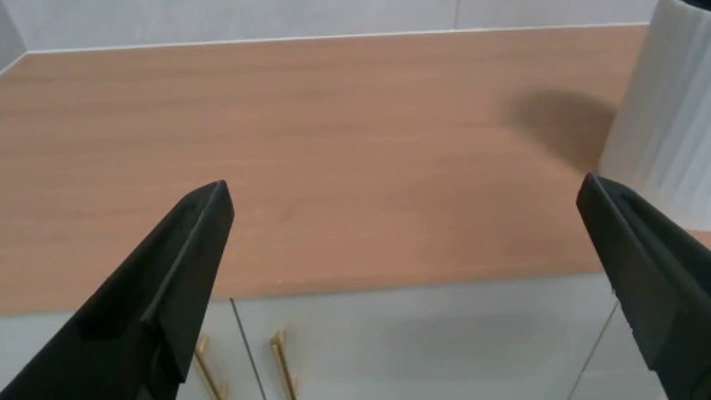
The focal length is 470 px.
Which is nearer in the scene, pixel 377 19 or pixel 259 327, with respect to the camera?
pixel 259 327

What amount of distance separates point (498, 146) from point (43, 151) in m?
0.565

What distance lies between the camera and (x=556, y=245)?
1.425ft

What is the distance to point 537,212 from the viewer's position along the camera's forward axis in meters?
0.476

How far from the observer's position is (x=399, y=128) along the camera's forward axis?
0.617 m

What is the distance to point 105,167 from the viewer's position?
0.562 m

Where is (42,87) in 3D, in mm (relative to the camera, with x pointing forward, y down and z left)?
(749, -177, 491)

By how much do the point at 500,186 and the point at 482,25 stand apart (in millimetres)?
521

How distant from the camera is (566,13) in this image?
901mm

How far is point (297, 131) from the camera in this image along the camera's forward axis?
61.5cm

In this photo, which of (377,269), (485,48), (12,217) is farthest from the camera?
(485,48)

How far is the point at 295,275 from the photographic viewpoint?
41.3 cm

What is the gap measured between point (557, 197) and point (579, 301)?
11.2cm

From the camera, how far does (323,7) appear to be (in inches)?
34.00

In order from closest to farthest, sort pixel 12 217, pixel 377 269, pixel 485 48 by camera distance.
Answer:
pixel 377 269
pixel 12 217
pixel 485 48

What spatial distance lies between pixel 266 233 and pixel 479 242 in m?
0.205

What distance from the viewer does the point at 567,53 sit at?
0.822 m

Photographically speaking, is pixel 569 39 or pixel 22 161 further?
pixel 569 39

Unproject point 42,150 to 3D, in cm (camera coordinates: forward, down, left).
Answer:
(59.5, -6.2, 39.1)

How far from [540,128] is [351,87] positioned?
0.284 m

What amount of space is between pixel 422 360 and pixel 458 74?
1.496ft

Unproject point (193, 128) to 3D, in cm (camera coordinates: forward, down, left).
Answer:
(62.9, -9.4, 21.4)
